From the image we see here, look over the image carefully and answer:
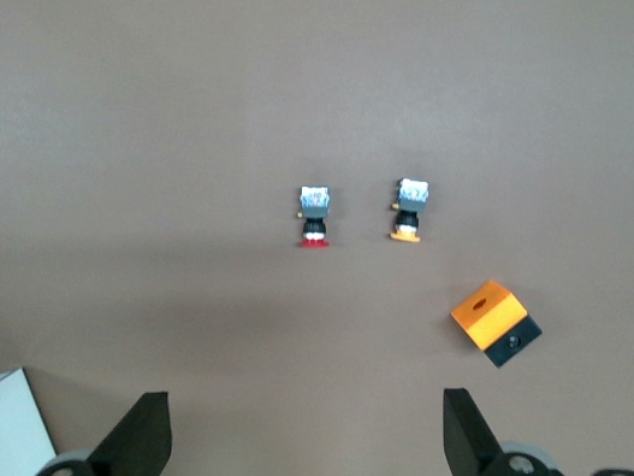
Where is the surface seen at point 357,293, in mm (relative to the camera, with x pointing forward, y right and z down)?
(623, 55, 74)

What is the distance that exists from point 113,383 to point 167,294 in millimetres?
148

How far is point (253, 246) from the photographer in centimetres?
61.7

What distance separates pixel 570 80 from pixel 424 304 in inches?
13.61

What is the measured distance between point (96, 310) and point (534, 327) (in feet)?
1.84

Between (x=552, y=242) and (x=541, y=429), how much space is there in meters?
0.27

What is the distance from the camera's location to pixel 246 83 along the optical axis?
0.59 m

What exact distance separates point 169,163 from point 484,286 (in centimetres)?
44.3

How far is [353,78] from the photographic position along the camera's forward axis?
0.58m

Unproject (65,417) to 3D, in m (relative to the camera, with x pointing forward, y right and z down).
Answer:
(0.657, -0.346, 0.247)

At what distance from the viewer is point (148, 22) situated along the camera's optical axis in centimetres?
58.0

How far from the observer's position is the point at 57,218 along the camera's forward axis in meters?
0.62

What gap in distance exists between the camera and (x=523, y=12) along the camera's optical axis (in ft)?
1.85

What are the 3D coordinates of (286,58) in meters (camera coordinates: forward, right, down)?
(0.581, -0.037, -0.225)

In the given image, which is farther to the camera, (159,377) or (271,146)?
(159,377)

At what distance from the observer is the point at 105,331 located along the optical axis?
0.64 m

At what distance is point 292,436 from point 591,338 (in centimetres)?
43.4

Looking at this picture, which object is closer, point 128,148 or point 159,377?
point 128,148

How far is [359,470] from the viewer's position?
662mm

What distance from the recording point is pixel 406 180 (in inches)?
22.65
